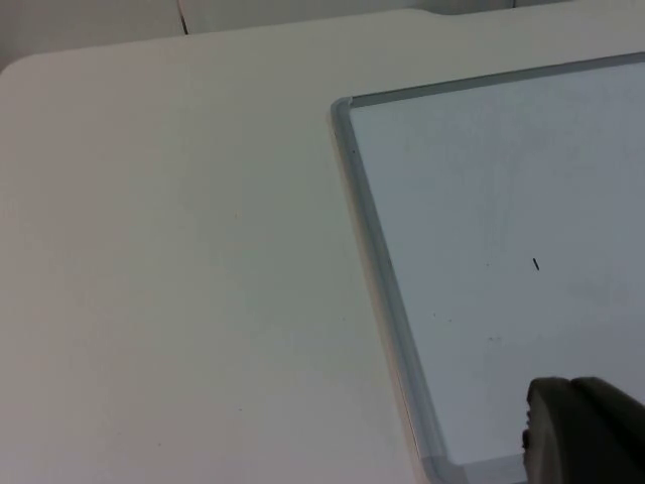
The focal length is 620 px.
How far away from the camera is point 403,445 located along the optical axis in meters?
0.39

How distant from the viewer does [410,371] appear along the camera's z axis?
0.42 meters

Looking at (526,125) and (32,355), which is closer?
(32,355)

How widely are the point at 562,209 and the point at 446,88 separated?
0.610 ft

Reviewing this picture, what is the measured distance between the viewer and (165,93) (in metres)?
0.64

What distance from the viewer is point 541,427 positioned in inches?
4.24

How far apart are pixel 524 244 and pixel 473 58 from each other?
26.1 centimetres

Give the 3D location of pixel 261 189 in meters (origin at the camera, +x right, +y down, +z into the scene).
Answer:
(-0.057, -0.056, 0.540)

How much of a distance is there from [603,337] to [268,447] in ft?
0.77

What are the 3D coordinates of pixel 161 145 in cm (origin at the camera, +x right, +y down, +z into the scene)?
(-15.5, -10.1, 58.5)

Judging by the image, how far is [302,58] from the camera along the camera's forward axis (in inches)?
26.35

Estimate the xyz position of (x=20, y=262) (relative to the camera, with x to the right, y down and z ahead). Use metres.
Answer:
(-0.244, 0.008, 0.498)

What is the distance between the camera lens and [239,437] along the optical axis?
393mm

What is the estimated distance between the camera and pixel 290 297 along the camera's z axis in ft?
1.52

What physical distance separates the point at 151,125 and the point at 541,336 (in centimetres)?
40.7

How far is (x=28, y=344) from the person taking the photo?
44.7cm

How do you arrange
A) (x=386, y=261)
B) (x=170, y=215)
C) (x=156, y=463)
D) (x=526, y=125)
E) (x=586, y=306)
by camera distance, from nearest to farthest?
(x=156, y=463) < (x=586, y=306) < (x=386, y=261) < (x=170, y=215) < (x=526, y=125)

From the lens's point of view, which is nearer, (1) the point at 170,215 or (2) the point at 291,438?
(2) the point at 291,438

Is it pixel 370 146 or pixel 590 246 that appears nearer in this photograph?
pixel 590 246

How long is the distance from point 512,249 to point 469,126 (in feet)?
0.50

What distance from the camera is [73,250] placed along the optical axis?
503mm

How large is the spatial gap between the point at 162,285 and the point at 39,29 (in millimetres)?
406

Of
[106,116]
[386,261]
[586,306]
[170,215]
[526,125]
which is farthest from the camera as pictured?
[106,116]
